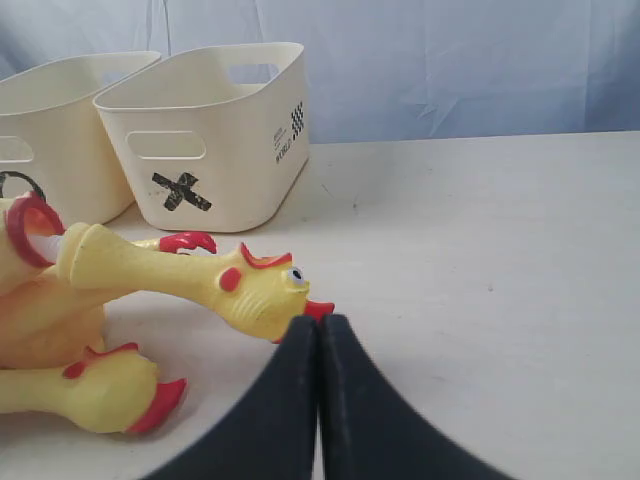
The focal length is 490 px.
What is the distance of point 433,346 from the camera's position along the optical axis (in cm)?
36.2

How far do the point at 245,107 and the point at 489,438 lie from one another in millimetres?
330

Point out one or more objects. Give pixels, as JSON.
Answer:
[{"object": "beak", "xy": [318, 309]}]

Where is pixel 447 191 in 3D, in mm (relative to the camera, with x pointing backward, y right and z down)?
(-554, 145, -31)

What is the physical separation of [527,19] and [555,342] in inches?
20.33

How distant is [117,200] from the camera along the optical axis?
1.874 feet

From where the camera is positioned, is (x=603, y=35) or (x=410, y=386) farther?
(x=603, y=35)

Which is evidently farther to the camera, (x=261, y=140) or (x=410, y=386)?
(x=261, y=140)

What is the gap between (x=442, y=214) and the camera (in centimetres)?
51.3

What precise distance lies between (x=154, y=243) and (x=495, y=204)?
0.343 metres

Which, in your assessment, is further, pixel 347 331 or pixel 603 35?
pixel 603 35

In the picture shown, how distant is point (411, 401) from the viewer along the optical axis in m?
0.325

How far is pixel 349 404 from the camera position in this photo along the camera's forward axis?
0.256ft

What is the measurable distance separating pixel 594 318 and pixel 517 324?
55 mm

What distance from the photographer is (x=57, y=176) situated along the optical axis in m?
0.520

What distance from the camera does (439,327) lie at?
378mm

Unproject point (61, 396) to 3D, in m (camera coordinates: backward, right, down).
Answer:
(-0.318, -0.164, 0.114)

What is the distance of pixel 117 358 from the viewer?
334mm
